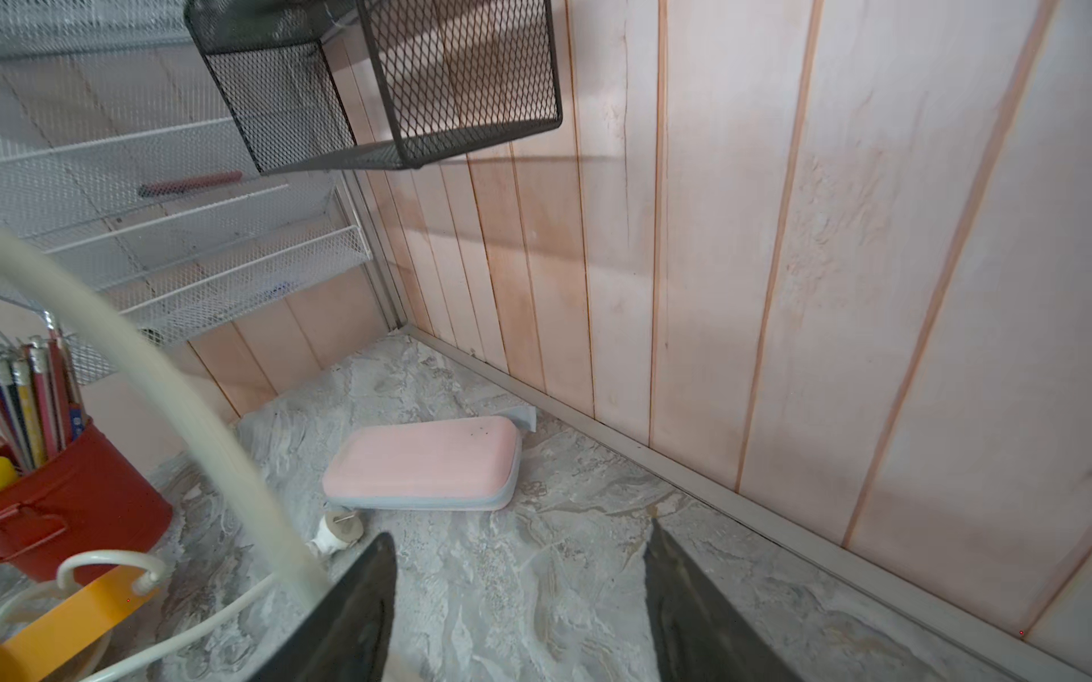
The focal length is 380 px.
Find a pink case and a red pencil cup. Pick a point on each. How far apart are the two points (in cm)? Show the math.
Pink case: pixel (434, 465), depth ≈ 31.9 cm
Red pencil cup: pixel (81, 505), depth ≈ 31.2 cm
Difference across the image ≈ 28.9 cm
Depth difference = 31.9 − 31.2 = 0.7 cm
Straight-line distance = √(difference across the image² + depth difference²) = √(28.9² + 0.7²) = 28.9 cm
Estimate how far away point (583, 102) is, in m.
0.274
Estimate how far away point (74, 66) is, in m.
0.383
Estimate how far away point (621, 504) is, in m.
0.297
